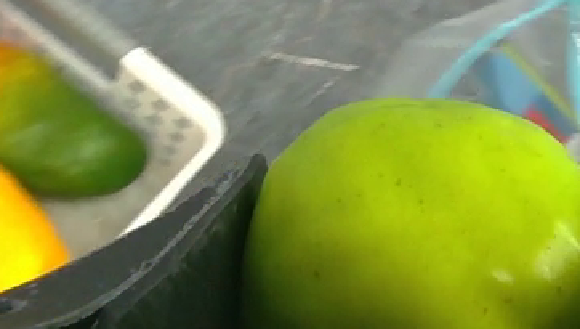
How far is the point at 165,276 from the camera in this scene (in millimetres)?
97

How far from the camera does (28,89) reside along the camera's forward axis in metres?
0.38

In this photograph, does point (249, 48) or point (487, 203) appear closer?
point (487, 203)

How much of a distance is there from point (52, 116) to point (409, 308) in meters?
0.31

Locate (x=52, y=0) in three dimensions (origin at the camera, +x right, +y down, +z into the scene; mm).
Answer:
(-115, -82, 370)

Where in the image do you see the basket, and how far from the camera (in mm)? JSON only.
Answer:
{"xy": [162, 109], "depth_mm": 377}

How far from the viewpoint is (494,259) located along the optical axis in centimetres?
9.9

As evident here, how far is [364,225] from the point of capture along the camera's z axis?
10.6cm

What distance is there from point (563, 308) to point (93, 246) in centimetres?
33.7

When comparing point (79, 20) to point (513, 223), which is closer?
point (513, 223)

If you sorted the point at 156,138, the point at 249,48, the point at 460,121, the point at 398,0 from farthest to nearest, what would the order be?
the point at 398,0 → the point at 249,48 → the point at 156,138 → the point at 460,121

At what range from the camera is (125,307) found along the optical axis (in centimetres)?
8.6

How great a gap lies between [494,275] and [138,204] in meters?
0.34

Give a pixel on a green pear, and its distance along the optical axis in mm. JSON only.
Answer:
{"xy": [433, 276], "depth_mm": 100}

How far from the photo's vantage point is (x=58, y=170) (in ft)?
1.23

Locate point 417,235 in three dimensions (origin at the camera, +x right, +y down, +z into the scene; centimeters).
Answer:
(1.9, 1.0, 10.2)

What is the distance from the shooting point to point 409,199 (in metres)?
0.10

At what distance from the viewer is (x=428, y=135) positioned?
0.11 meters

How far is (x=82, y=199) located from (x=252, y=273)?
0.987 ft
